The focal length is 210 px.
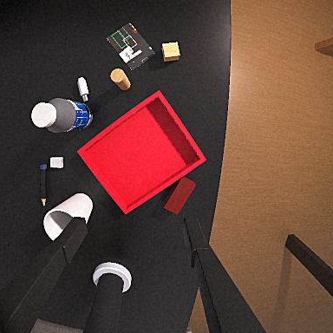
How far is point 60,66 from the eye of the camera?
0.328m

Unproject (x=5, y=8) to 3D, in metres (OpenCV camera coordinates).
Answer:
(-0.377, -0.376, 0.277)

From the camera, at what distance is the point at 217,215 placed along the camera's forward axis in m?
1.420

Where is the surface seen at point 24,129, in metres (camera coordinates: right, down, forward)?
(-0.289, -0.076, 0.348)

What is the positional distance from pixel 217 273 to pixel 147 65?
0.354 m

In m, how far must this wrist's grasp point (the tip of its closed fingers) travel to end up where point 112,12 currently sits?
0.392

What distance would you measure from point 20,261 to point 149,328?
419 mm

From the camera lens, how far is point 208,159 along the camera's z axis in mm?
386

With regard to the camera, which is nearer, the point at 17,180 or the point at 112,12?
the point at 112,12

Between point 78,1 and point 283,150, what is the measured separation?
1.497 m

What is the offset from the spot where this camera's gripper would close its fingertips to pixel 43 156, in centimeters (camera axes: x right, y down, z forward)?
(-22.7, -5.8, 23.7)

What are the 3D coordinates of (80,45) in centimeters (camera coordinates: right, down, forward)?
(-16.1, -23.1, 32.3)

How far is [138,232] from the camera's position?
410 mm

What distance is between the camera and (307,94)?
127.0 centimetres

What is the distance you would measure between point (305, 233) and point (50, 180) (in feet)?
6.581

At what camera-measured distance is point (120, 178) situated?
380mm

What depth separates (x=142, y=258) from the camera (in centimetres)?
42.6

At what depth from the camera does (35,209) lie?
0.386 m

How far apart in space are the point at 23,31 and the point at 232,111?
1.215m

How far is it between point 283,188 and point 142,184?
4.614ft

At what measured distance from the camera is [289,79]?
4.067 feet
